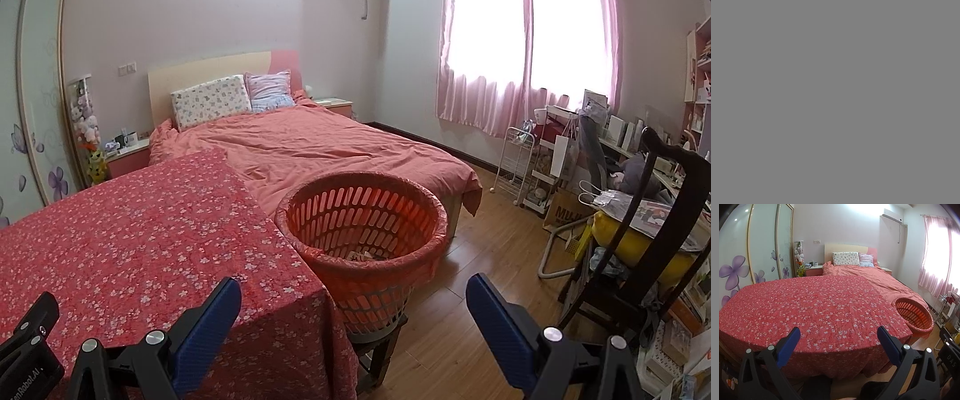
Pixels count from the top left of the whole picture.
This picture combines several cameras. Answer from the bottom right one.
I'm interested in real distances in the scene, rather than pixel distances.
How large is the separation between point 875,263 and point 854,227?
1.159 metres

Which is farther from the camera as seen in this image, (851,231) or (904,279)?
(904,279)

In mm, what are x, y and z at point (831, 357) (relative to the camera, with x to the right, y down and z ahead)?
(-21, 141, 205)

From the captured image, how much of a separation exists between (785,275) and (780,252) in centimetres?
54.0

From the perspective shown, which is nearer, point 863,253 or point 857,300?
point 857,300

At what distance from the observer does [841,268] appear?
5.887ft

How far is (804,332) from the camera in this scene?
0.773ft

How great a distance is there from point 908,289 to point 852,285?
121.6cm

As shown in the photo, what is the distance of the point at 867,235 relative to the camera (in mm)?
1958

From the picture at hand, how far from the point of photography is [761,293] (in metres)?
0.423

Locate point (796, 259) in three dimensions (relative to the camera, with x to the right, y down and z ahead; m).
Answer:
(-1.026, -1.018, 1.912)

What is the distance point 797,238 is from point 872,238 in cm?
197.5

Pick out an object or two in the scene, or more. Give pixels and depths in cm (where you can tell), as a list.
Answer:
- flowered cloth (809, 306): 33.8 cm
- wardrobe (756, 253)
- basket (914, 315): 43.7 cm

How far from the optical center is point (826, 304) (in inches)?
13.91

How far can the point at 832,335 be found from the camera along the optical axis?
23.8 centimetres

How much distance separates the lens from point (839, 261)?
2.003m

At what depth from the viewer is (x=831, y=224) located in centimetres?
169.4

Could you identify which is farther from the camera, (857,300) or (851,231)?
(851,231)
